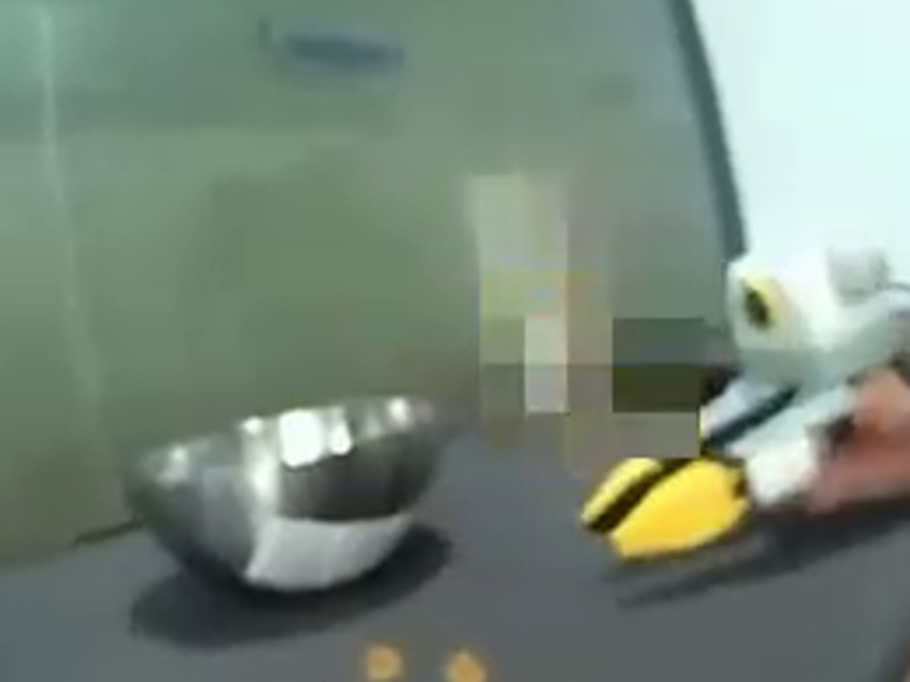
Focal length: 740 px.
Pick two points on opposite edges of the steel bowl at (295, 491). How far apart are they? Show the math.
Actual size ≈ 16.1 cm
Edge pixels: (146, 524), (433, 480)
Apparent size = √((433 - 146)² + (524 - 480)²) = 290 px
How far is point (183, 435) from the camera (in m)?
0.805
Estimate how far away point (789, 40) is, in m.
1.288
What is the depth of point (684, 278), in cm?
142.4
